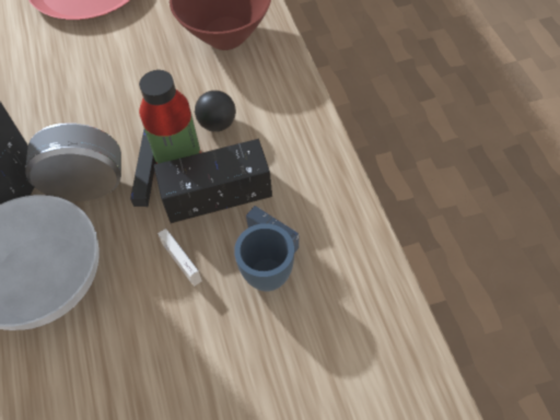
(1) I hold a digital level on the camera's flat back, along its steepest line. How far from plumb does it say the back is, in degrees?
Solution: ~59°
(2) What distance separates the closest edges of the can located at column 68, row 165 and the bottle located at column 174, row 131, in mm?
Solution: ~28 millimeters
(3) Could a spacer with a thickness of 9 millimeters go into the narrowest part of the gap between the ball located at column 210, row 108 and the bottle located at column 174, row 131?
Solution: yep
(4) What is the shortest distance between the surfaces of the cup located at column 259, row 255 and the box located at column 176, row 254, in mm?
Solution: ~37 millimeters
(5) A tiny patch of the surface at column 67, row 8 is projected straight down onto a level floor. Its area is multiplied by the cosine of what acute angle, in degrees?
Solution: ~0°
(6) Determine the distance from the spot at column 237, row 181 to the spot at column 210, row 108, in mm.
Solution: ~95 millimeters
